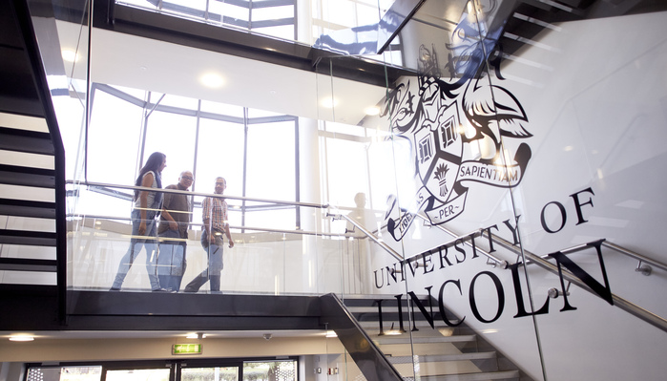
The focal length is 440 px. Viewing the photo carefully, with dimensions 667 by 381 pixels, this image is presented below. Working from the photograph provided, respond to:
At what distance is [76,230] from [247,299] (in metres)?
1.94

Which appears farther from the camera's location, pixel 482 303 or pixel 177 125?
pixel 177 125

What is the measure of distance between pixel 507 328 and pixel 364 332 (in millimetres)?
1677

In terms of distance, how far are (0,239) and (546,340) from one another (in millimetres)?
4208

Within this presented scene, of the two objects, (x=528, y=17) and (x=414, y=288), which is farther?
(x=414, y=288)

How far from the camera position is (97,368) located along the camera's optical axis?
6.96 meters

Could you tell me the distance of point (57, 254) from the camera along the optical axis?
11.7 ft

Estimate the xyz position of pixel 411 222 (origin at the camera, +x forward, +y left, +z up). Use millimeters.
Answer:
(3144, -563, -233)

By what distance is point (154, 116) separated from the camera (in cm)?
1023

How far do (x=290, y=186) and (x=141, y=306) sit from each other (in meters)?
6.22

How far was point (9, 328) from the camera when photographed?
4107 mm

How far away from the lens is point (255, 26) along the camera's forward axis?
6.96 m

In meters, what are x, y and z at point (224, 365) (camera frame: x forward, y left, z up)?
(7.76, 1.93, -3.10)

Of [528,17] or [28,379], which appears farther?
[28,379]

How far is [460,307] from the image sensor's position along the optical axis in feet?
8.41

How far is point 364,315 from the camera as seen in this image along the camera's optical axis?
3747 millimetres

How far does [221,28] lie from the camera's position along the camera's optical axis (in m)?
6.15

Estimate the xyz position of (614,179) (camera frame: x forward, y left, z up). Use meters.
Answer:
(1.79, -1.15, 0.05)

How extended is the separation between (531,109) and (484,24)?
0.69 m

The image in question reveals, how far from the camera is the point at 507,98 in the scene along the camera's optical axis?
7.50ft

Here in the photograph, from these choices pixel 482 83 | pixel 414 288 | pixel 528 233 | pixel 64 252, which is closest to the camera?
pixel 528 233

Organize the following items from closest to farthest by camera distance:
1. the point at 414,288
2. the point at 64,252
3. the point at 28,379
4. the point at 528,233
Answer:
the point at 528,233
the point at 414,288
the point at 64,252
the point at 28,379

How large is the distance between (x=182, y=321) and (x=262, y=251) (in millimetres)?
1263
